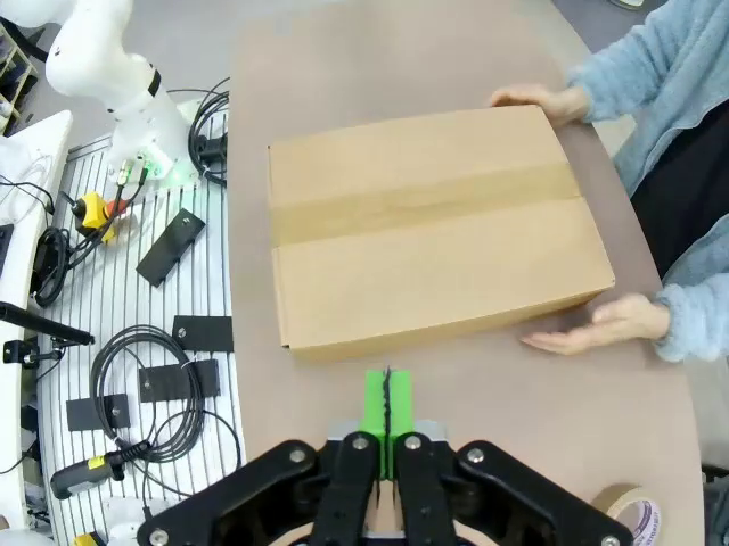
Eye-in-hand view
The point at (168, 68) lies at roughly 189cm from the camera.
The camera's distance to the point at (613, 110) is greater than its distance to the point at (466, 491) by 41cm.
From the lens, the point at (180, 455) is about 58cm away.
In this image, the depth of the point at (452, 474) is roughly 10cm.
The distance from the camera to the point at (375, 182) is 43cm.
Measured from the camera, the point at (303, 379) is 47cm away.
